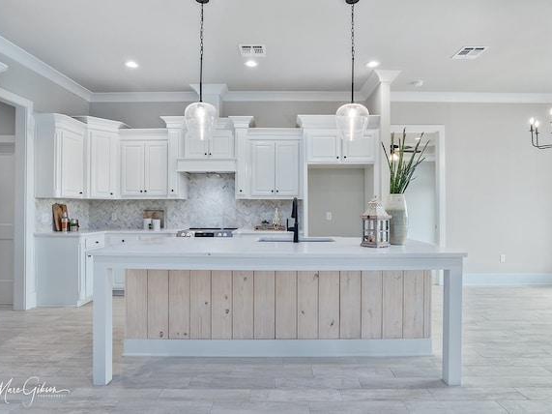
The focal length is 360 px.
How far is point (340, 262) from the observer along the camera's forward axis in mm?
2263

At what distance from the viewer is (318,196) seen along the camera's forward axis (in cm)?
540

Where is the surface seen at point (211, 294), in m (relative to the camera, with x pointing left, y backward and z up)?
(0.50, -2.84, -0.68)

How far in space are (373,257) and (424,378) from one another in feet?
3.09

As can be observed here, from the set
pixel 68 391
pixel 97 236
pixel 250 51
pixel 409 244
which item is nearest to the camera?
pixel 68 391

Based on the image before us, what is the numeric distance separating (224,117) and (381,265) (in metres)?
3.68

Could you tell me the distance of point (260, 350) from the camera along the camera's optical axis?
2821 millimetres

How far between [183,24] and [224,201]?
2.53 meters

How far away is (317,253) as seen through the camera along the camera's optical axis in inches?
88.2

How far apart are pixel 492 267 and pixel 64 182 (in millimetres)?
6026

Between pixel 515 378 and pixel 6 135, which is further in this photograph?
pixel 6 135

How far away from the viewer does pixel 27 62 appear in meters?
4.16

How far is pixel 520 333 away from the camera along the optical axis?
3334 mm

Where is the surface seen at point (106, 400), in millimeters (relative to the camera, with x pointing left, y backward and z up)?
(1000, -2168, -1147)

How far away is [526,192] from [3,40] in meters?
6.93

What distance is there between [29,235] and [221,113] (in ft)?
9.37

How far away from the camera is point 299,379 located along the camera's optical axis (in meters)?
2.44

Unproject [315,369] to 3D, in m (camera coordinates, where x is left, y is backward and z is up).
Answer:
(-0.28, -2.58, -1.16)

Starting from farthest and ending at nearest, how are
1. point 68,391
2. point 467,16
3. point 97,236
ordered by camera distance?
point 97,236 > point 467,16 > point 68,391

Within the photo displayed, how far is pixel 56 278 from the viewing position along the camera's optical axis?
436 centimetres

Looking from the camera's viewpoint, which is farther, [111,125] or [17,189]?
[111,125]

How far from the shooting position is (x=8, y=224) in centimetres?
459

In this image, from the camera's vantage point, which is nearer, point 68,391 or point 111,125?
point 68,391
